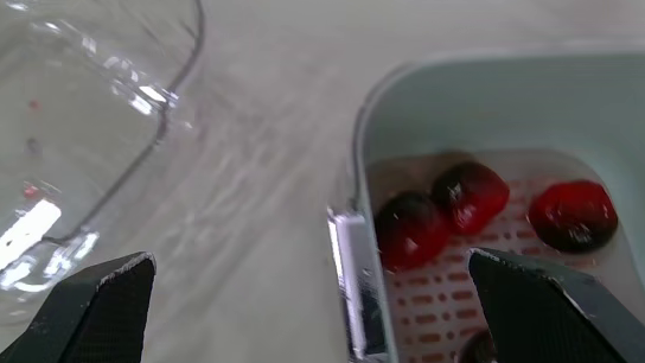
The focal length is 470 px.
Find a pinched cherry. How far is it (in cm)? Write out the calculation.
Position in the image: (572, 216)
Edges: (557, 184), (590, 250)
Size in pixels = √((590 - 557)² + (250 - 184)²) = 74 px
Actual size ≈ 3.0 cm
Distance = focal length · actual size / size in pixels = 470 · 3.0 / 74 = 19.1 cm
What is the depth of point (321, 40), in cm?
24.4
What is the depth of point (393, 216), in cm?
19.2
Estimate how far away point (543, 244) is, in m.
0.203
